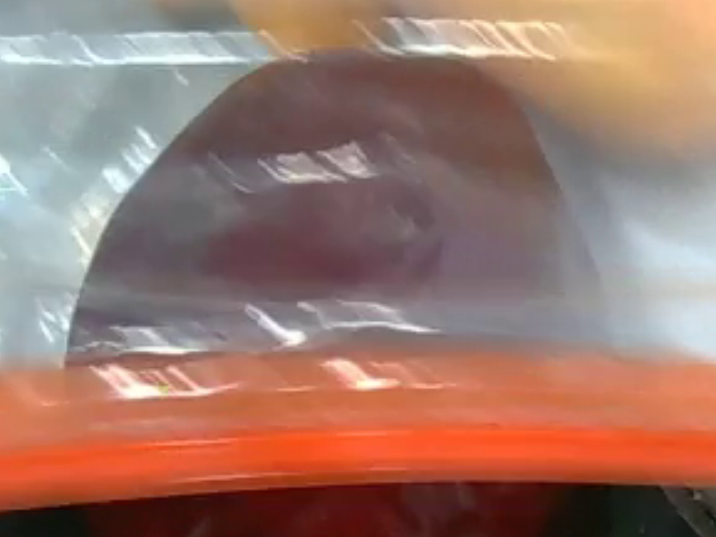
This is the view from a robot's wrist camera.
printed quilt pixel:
no printed quilt visible
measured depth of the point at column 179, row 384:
0.112 m
